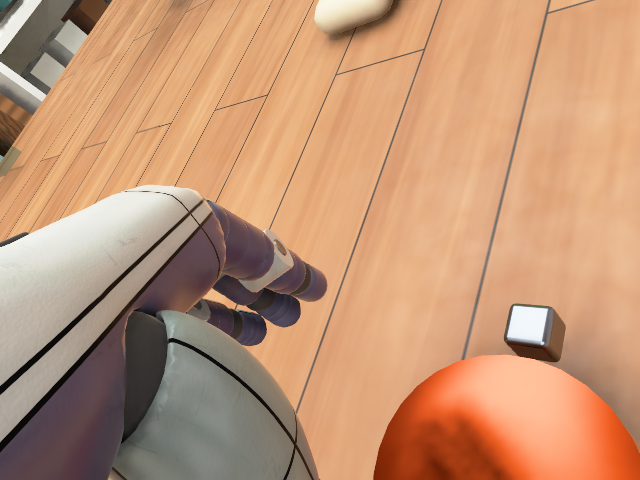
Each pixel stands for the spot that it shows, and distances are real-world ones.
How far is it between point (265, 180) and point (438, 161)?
202mm

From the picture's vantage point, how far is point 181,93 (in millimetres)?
813

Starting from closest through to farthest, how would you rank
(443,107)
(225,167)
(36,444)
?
(36,444)
(443,107)
(225,167)

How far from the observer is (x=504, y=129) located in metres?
0.37

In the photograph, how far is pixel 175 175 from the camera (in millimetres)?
668

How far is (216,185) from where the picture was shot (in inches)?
23.07

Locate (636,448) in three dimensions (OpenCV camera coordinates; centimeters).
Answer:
(11.0, 7.2, 17.6)

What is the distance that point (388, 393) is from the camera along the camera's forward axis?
1.033 ft

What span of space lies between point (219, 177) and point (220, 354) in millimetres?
525

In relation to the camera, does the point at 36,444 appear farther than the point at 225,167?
No

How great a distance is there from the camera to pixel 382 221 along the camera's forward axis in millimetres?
394

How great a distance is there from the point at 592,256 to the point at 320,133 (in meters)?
0.30

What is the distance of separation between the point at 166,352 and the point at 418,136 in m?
0.37

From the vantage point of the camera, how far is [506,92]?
1.259ft

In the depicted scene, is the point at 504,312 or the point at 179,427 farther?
the point at 504,312

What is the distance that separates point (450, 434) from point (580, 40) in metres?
0.30

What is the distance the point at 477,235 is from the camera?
1.097 feet

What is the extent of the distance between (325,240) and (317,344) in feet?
0.30

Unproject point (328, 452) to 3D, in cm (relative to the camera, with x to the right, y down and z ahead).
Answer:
(0.5, 13.4, 31.9)

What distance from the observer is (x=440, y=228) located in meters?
0.36

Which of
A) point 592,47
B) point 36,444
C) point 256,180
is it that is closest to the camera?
point 36,444

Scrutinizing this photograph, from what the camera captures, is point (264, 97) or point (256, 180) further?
point (264, 97)

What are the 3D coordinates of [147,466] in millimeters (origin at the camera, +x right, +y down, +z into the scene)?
(-26, 34, 77)
